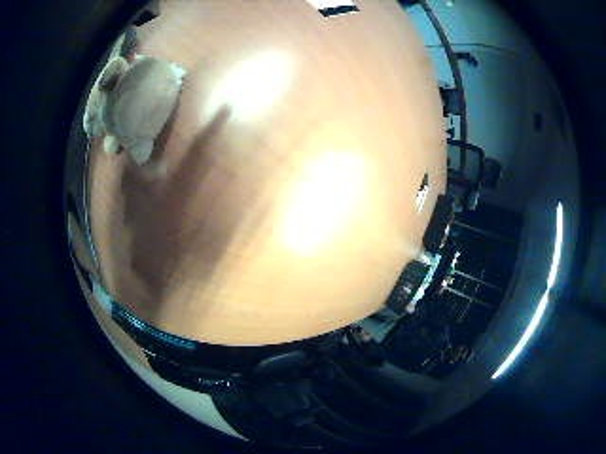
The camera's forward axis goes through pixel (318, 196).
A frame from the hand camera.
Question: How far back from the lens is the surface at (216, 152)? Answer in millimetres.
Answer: 122 mm.

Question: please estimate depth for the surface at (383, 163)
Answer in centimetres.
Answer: 30.5 cm.

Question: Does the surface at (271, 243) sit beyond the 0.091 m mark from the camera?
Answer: Yes.

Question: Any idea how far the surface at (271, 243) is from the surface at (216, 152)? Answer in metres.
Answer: 0.134 m.

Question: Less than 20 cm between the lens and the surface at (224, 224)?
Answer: Yes.

